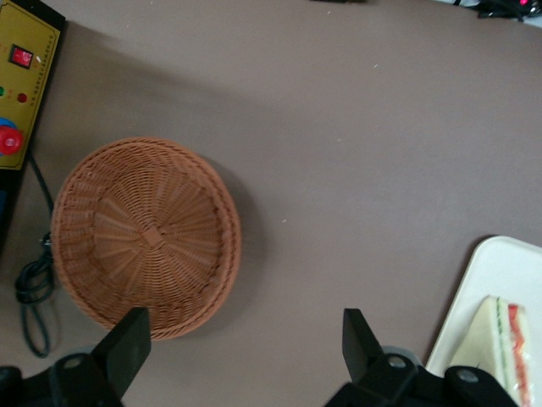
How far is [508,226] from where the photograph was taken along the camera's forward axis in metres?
0.446

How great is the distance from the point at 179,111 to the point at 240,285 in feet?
0.931

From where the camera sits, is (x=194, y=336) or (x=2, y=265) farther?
(x=2, y=265)

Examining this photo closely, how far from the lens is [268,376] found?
20.06 inches

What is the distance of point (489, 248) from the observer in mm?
449

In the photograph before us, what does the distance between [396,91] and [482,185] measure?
0.175 meters

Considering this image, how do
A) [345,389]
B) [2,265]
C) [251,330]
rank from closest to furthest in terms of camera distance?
[345,389] → [251,330] → [2,265]

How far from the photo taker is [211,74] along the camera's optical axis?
0.495 meters

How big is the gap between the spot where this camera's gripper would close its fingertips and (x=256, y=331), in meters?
0.371

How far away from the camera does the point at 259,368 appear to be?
0.511 meters

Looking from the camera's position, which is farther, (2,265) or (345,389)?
(2,265)

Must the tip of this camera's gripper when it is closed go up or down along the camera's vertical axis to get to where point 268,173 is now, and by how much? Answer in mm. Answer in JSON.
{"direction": "up", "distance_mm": 104}

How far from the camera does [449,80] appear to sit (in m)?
0.447

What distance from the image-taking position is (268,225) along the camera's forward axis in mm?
495

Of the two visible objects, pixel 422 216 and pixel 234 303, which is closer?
pixel 422 216

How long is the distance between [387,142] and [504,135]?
153 mm

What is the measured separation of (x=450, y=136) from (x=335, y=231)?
206 millimetres

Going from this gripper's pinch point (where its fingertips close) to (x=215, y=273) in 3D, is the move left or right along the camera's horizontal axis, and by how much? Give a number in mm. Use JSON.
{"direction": "left", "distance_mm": 74}

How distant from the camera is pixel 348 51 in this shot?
18.29 inches

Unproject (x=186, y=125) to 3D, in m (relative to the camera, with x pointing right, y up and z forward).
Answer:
(-0.133, 0.127, 0.505)

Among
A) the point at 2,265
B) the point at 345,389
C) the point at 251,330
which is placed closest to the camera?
the point at 345,389

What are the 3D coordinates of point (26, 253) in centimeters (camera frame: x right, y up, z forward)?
(-42.3, -7.7, 55.9)

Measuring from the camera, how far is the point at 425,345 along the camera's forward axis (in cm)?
47.2

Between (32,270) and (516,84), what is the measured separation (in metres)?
0.780

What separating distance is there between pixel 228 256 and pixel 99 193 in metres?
0.237

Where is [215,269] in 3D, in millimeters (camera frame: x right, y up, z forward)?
(-86, -92, 491)

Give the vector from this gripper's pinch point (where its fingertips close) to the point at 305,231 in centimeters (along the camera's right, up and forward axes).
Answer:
(6.0, 1.8, 32.4)
